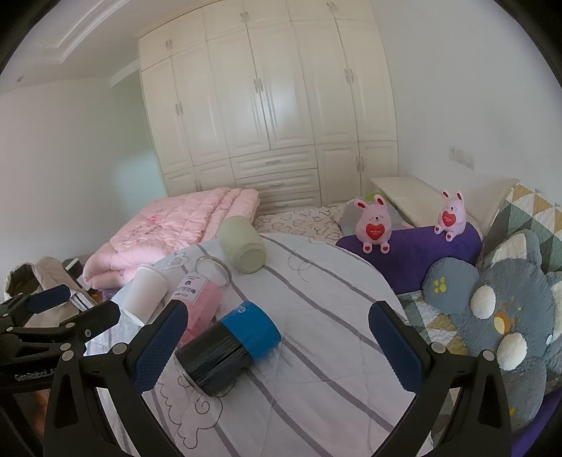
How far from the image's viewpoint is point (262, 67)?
1.42m

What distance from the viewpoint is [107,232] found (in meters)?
2.14

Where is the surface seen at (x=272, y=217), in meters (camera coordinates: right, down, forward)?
(-0.037, -0.176, 1.619)

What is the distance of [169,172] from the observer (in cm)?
199.3

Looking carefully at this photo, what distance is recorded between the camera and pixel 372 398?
15.9cm

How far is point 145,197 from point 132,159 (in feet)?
2.09

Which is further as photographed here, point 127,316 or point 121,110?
point 121,110

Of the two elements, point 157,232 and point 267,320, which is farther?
point 157,232

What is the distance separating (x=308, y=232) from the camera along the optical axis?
4.379 feet

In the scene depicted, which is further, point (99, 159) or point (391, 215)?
point (99, 159)

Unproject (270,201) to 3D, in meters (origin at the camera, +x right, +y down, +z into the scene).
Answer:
(-0.065, -0.382, 2.064)

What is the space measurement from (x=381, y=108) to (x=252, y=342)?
2043 mm

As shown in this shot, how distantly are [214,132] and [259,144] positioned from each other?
44.7 centimetres

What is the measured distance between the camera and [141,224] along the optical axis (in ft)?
4.06

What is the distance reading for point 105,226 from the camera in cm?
209.9

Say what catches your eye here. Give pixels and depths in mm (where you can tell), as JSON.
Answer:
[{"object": "grey plush cushion", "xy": [506, 309]}, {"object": "can", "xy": [232, 346], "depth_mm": 195}]

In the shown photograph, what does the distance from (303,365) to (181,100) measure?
2.24 metres

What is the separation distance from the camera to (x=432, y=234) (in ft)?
1.93
